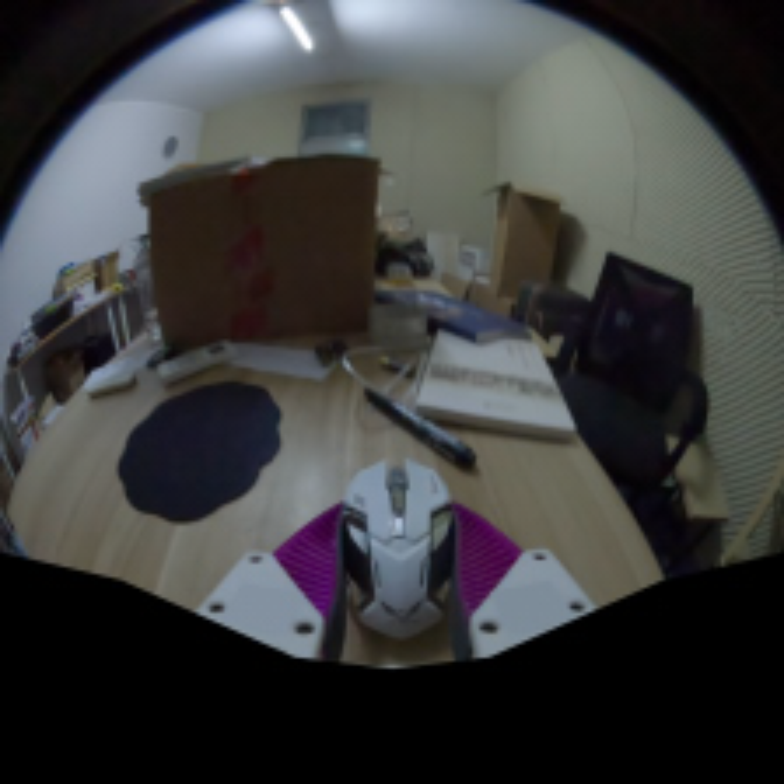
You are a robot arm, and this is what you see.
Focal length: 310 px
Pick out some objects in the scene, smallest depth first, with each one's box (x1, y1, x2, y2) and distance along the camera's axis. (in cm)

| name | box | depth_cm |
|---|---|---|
| black round mat | [119, 382, 280, 522] | 25.1 |
| black marker pen | [364, 388, 476, 469] | 27.0 |
| white book | [416, 332, 578, 438] | 34.7 |
| white power strip | [158, 343, 234, 385] | 40.6 |
| large cardboard box | [147, 158, 378, 350] | 42.8 |
| white paper sheet | [231, 343, 332, 382] | 44.5 |
| blue book | [374, 290, 528, 343] | 50.6 |
| black office chair | [553, 252, 707, 500] | 93.1 |
| tall cardboard box | [490, 182, 560, 298] | 162.8 |

